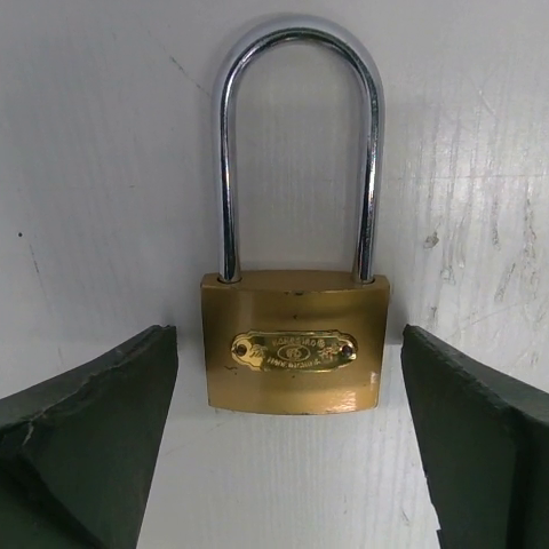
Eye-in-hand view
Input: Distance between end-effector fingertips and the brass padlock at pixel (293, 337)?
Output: That's about 1.4 cm.
